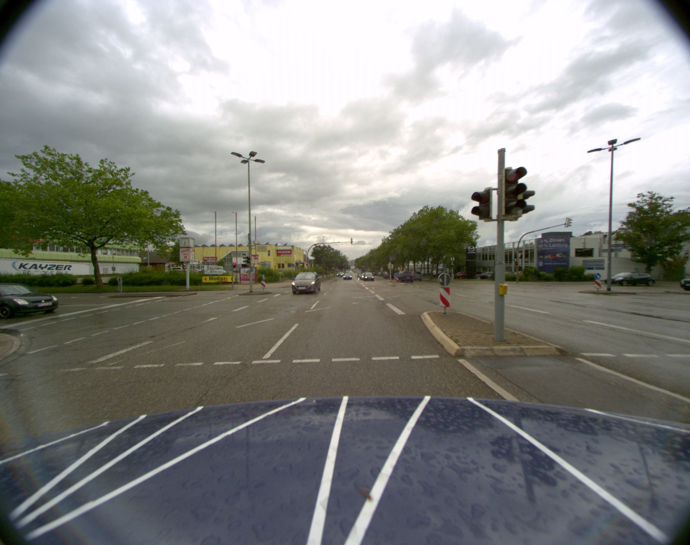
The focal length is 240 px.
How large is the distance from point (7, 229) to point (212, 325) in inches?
993

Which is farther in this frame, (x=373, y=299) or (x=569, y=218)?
(x=569, y=218)

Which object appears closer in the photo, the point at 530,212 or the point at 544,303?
the point at 530,212

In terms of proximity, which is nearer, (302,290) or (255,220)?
(302,290)

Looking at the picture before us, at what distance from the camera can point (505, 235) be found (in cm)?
438

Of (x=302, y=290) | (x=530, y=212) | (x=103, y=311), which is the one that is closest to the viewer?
(x=530, y=212)

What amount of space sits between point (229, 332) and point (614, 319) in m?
12.2

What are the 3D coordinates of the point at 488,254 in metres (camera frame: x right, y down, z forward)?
(32.77, -4.75, 55.98)

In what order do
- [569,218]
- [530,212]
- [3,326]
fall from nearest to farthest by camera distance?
1. [530,212]
2. [3,326]
3. [569,218]

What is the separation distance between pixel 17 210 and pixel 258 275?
70.4ft

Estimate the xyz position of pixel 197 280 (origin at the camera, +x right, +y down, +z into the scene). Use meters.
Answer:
(-17.13, 0.65, 27.84)

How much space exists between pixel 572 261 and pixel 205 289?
5189cm

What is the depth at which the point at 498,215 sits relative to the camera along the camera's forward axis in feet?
14.5

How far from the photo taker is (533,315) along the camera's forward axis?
8424 mm

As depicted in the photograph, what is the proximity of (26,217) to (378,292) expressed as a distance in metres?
26.2

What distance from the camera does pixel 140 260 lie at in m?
65.7

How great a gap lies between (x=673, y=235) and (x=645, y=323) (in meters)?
36.8

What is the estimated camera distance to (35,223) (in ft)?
59.4

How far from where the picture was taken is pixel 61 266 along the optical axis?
44.0 metres

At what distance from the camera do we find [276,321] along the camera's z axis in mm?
8570

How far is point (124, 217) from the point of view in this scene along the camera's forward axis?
2032cm

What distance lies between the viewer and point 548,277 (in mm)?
31559

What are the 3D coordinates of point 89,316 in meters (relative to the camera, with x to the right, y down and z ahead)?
(-11.91, 1.90, 11.22)
